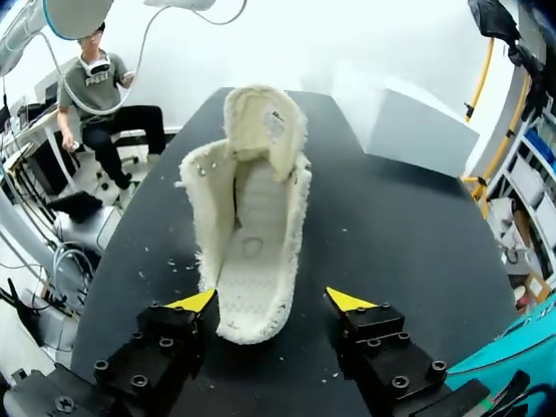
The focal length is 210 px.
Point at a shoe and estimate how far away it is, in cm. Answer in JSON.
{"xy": [250, 209], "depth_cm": 24.4}
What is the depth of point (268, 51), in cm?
110.8
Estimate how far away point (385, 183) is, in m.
0.32
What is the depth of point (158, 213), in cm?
24.0
